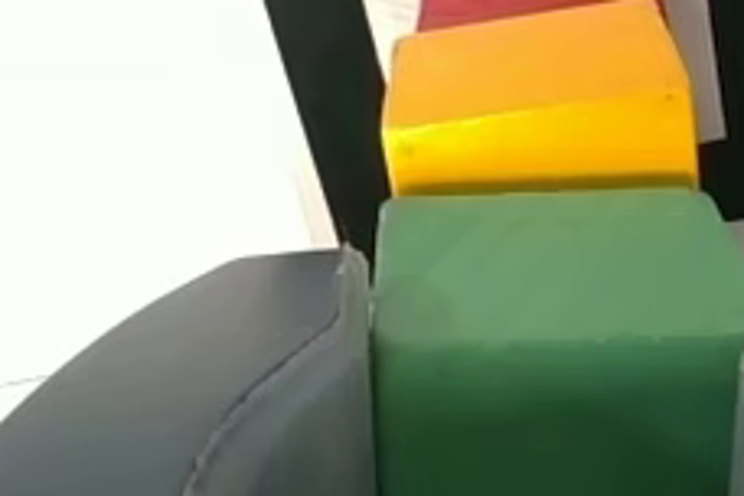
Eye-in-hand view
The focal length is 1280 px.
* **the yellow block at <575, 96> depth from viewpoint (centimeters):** 16.5
